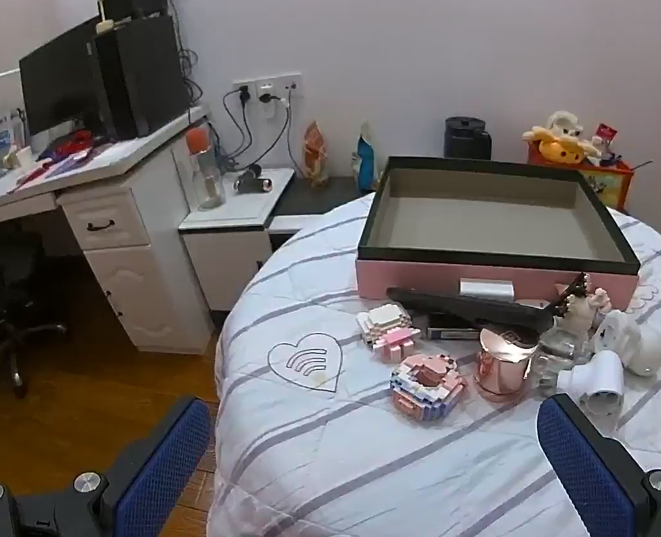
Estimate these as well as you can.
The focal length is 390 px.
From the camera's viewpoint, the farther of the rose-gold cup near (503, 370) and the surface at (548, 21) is the surface at (548, 21).
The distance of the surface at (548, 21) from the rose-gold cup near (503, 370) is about 50 in.
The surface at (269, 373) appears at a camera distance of 13 in.
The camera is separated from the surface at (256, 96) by 50 in.
